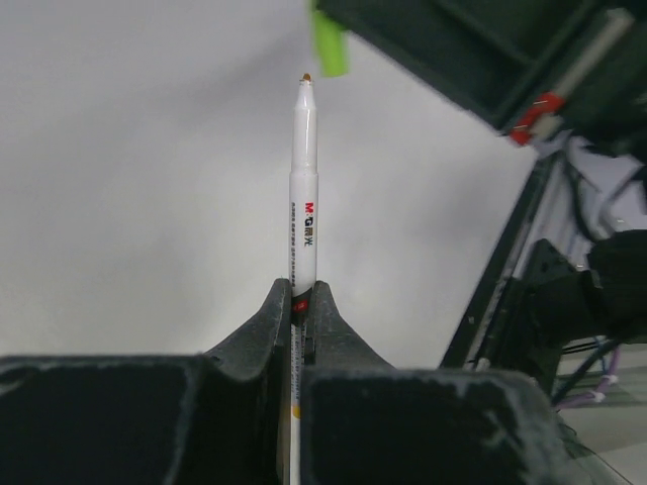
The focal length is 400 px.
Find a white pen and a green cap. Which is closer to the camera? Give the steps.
White pen: pixel (304, 179), depth ≈ 12.8 cm
Green cap: pixel (329, 32), depth ≈ 15.0 cm
Comparison: 12.8 < 15.0
Closer: white pen
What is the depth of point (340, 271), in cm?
33.5
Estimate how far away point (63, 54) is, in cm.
29.7
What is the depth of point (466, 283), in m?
0.399
